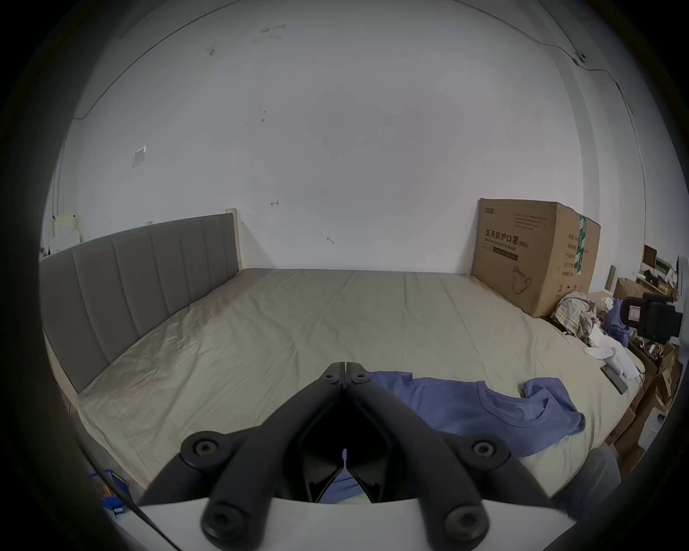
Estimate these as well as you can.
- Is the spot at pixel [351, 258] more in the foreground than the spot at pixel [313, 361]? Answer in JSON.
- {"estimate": false}
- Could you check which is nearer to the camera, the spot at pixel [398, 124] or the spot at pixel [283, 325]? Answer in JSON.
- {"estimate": "spot at pixel [283, 325]"}
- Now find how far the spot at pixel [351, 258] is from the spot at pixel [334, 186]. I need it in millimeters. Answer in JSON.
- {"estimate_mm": 423}
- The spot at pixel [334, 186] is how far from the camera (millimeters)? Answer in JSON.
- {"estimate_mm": 1053}
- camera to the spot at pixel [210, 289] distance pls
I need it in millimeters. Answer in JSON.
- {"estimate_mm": 851}
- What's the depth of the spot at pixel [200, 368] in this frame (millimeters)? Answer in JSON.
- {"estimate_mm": 377}
